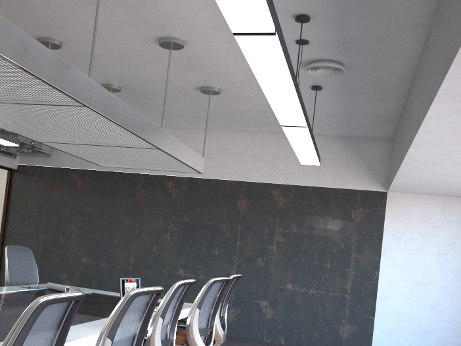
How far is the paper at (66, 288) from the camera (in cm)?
646.7
